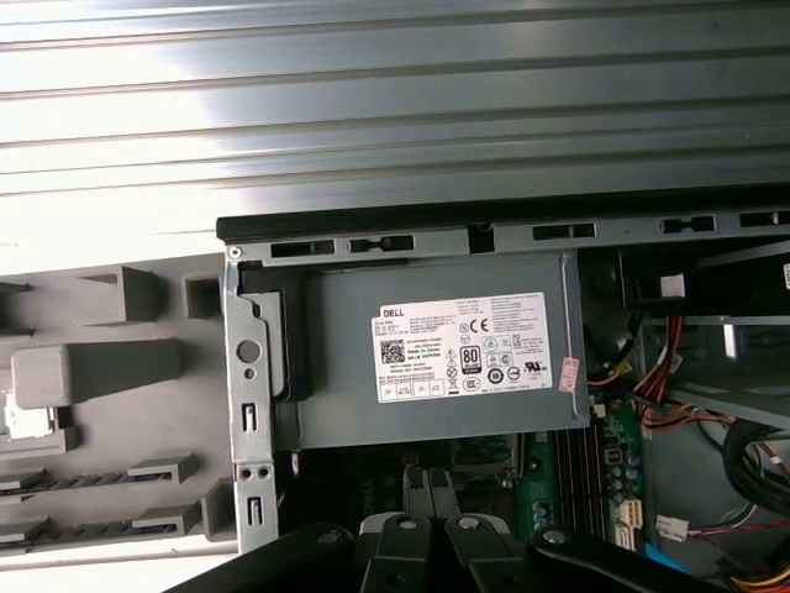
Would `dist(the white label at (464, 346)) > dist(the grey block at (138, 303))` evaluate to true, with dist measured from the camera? No
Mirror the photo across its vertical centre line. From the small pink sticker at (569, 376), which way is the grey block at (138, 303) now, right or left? Right
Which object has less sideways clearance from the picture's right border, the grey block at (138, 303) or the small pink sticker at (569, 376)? The small pink sticker
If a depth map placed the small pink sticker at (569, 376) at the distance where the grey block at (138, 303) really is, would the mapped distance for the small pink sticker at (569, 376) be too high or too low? Too high
